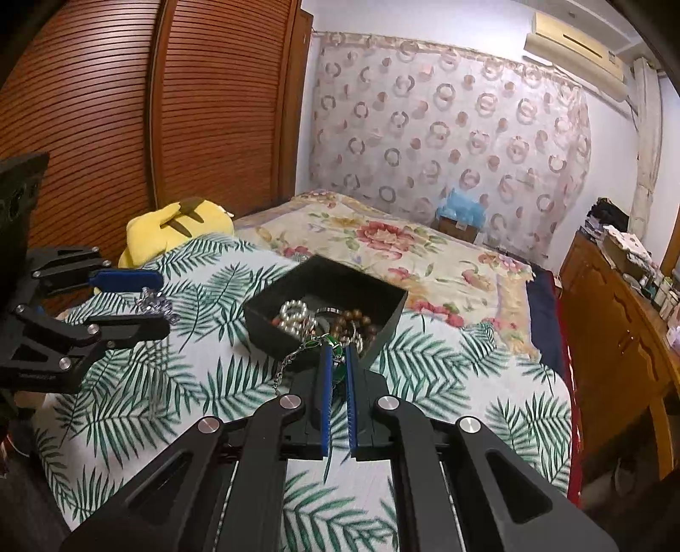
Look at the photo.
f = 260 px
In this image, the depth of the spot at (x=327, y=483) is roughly 16.5cm.
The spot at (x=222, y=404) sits 21.0cm from the camera.
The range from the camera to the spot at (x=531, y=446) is 17.9cm.
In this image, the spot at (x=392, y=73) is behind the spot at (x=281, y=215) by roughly 35.0cm.
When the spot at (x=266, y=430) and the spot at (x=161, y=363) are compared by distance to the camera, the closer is the spot at (x=266, y=430).
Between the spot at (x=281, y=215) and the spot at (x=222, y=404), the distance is 104.0cm.
